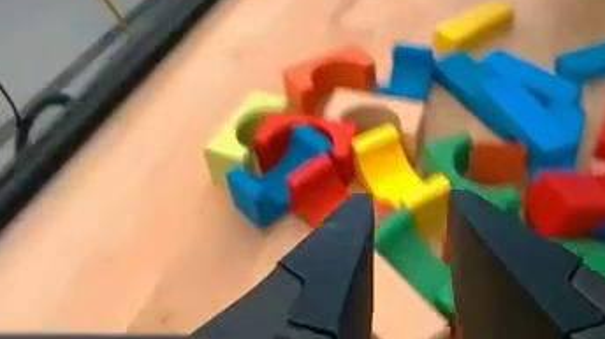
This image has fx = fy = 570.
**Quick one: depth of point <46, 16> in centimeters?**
232.0 cm

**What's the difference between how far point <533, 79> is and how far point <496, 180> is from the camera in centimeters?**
6.9 cm

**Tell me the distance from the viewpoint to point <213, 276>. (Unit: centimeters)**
32.6 cm

